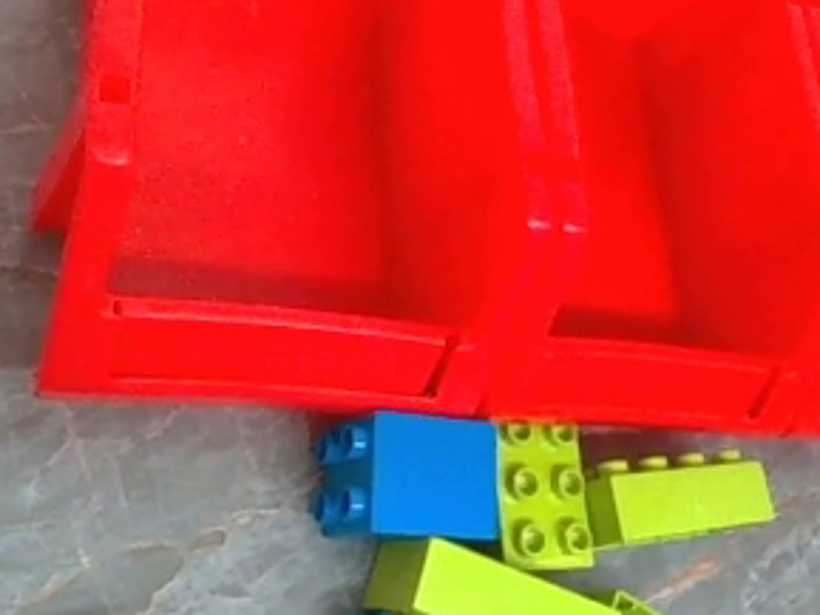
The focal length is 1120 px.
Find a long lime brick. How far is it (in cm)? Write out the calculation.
Position in the image: (659, 497)
Opposite edges: (676, 458), (683, 537)
Size in pixels = sqrt((683 - 676)^2 + (537 - 458)^2) = 79 px
True size ≈ 2.4 cm
Depth = focal length * true size / size in pixels = 1120 * 2.4 / 79 = 34.0 cm
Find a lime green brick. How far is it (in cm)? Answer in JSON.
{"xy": [483, 610], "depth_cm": 29.1}
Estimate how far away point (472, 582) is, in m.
0.293
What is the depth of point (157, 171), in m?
0.327
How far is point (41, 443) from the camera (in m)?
0.284
